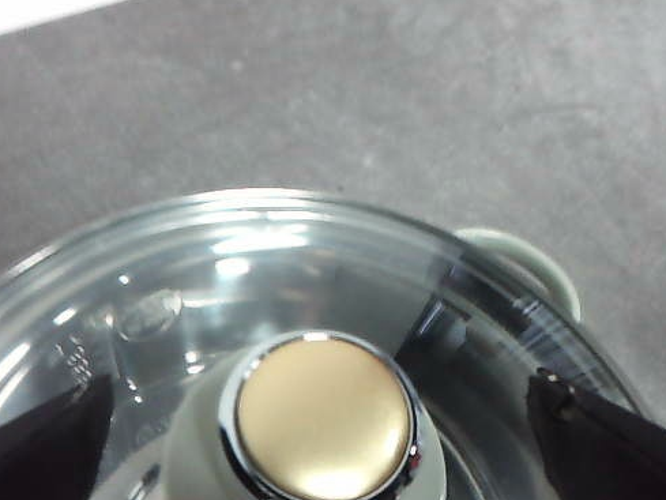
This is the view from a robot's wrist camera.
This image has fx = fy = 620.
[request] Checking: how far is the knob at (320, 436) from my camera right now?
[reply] 5.5 inches
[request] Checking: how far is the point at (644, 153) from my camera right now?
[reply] 21.4 inches
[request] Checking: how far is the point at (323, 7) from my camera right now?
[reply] 24.8 inches
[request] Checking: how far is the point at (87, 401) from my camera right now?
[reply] 4.5 inches
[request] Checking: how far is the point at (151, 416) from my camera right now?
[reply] 9.4 inches
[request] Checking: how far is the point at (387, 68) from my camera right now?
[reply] 22.6 inches
